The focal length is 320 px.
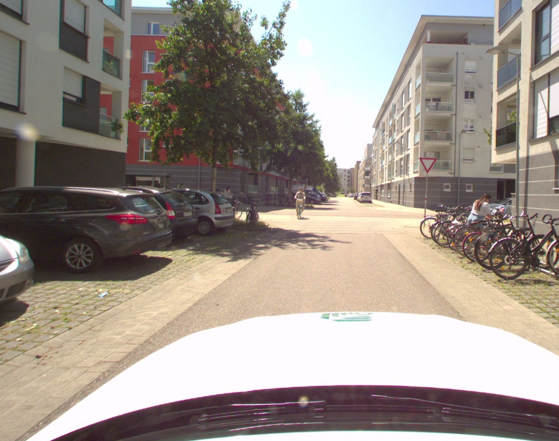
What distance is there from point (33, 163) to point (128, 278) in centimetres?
948

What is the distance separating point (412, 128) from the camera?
31398mm

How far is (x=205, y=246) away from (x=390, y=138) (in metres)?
47.0

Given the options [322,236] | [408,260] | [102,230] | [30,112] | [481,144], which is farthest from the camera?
[481,144]

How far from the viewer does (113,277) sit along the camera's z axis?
20.9 feet

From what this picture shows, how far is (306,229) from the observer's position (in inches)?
533

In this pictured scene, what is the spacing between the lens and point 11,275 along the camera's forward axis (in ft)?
14.4

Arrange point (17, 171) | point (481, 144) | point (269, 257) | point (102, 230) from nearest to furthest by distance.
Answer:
point (102, 230) → point (269, 257) → point (17, 171) → point (481, 144)

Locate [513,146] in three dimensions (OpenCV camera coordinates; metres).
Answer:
(9.94, -3.06, 11.77)

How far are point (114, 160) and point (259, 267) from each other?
515 inches

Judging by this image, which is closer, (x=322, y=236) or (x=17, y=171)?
(x=322, y=236)

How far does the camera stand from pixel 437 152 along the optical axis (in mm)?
30729

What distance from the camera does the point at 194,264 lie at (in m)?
7.18

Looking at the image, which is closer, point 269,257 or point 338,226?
point 269,257

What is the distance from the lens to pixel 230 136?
1388 cm

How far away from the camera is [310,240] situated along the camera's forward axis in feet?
34.6

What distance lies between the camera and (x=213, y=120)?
1495 centimetres

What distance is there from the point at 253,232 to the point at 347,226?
451 cm

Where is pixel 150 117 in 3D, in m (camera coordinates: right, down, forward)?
(-4.27, -3.53, 11.84)

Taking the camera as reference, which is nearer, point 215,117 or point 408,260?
point 408,260

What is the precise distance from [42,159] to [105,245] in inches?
414

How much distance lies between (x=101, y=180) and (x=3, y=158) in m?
3.48

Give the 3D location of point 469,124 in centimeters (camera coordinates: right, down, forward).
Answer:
(1810, -900, 2717)
